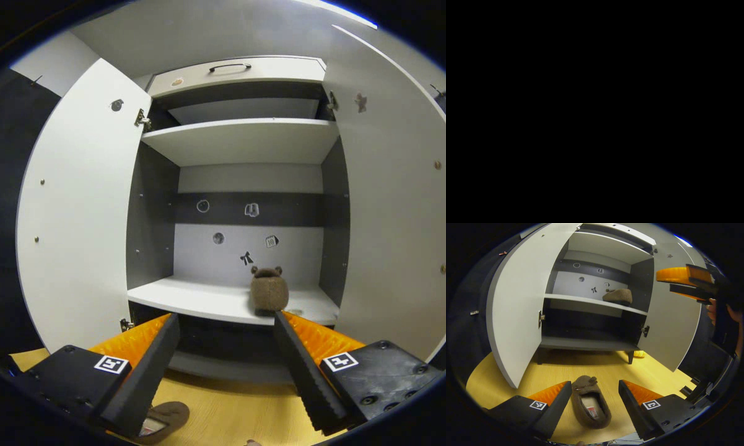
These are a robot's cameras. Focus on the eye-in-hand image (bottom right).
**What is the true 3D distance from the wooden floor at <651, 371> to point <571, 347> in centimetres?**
The distance from the wooden floor at <651, 371> to point <571, 347> is 46.9 cm.

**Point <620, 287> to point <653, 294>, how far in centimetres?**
In the real scene, point <620, 287> and point <653, 294> are separated by 30.0 cm, point to point.

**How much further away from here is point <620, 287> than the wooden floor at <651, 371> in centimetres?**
The difference in camera distance, point <620, 287> minus the wooden floor at <651, 371>, is 15.5 cm.

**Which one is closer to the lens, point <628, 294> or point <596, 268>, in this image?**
Comparing how far point <628, 294> and point <596, 268> are from the camera, the nearer is point <628, 294>.

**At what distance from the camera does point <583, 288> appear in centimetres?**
Point <583, 288> lies at roughly 58.0 cm from the camera.

